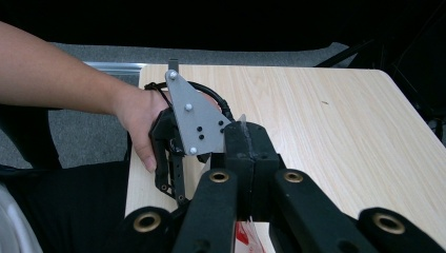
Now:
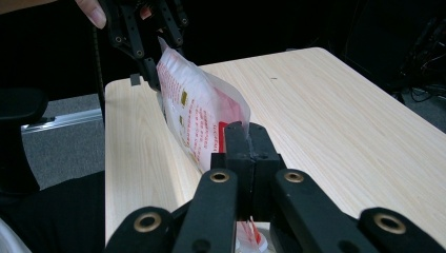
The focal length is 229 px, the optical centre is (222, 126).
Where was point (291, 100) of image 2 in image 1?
[339, 137]
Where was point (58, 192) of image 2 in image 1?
[76, 178]
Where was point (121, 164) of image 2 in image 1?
[146, 176]
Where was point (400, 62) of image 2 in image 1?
out of view
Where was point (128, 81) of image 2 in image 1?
[166, 66]
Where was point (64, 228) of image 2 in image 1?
[78, 222]
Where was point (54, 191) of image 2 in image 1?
[72, 175]
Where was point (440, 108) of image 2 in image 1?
out of view
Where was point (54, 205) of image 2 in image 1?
[71, 193]
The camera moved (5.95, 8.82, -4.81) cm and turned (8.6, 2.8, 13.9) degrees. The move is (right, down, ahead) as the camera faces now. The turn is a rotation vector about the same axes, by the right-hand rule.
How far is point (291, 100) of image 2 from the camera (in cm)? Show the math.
Match in image 1: (339, 137)
Lens distortion: small
Without the rotation = (339, 137) rotated by (-8.6, -2.8, -13.9) degrees = (330, 144)
Shift in y = 144 - 100 = 44 px
Pixels from centre = 144 - 126 = 18 px
Depth = (focal length * move down - pixels from centre * move ahead) / shift = (229 * 8.82 - 18 * (-4.81)) / 44 = (2019.78 - (-86.58)) / 44 = 2106.36 / 44 = 47.9 cm
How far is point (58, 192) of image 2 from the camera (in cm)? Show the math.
Match in image 1: (76, 178)
Lens distortion: small
Without the rotation = (76, 178) rotated by (-8.6, -2.8, -13.9) degrees = (73, 257)
Shift in y = 257 - 192 = 65 px
Pixels from centre = 257 - 126 = 131 px
Depth = (focal length * move down - pixels from centre * move ahead) / shift = (229 * 8.82 - 131 * (-4.81)) / 65 = (2019.78 - (-630.11)) / 65 = 2649.89 / 65 = 40.8 cm
